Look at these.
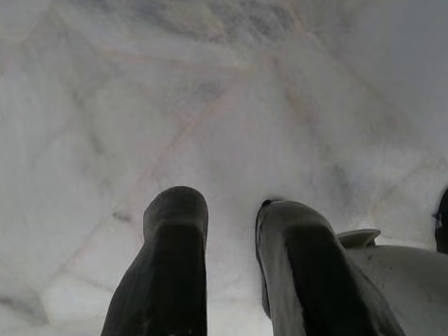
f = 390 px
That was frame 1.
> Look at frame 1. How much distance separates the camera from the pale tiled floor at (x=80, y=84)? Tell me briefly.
Estimated at 63.3 cm.
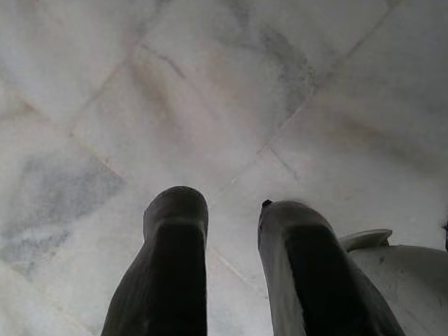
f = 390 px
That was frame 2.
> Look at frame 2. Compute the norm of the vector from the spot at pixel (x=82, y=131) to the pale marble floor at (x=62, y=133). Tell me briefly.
roughly 3.6 cm
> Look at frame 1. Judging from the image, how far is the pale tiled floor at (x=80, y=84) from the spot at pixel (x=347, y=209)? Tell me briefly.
That's roughly 48.8 cm.
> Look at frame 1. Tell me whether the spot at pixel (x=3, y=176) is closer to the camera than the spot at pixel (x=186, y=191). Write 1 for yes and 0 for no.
0
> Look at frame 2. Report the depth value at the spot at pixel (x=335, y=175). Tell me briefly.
I'd say 63.2 cm.
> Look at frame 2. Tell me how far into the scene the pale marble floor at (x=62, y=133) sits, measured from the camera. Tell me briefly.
65.0 cm or so.
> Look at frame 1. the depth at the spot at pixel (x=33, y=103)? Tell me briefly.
Maybe 63.5 cm.
